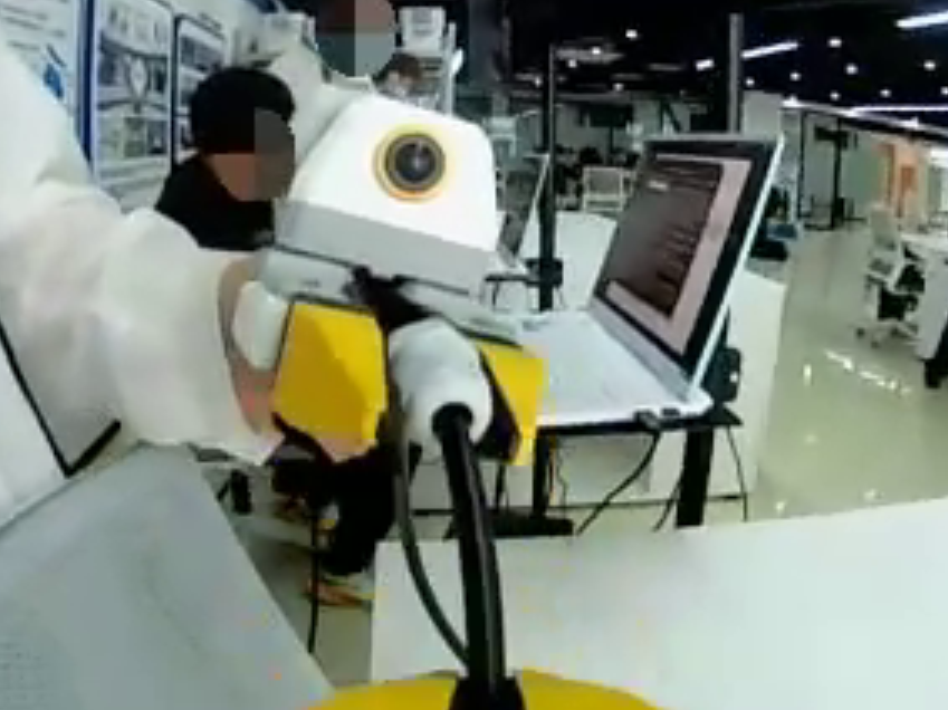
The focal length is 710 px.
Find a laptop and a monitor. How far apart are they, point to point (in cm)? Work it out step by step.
Laptop: pixel (624, 356), depth ~ 72.4 cm
Monitor: pixel (685, 232), depth ~ 67.7 cm
Offset in the image plane ~ 13.5 cm
Depth offset = 72.4 - 67.7 = 4.7 cm
Straight-line distance = sqrt(offset in the image plane**2 + depth offset**2) = sqrt(13.5**2 + 4.7**2) = 14.3 cm
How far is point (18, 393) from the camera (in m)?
0.270
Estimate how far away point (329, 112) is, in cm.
24.7
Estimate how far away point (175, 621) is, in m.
0.297
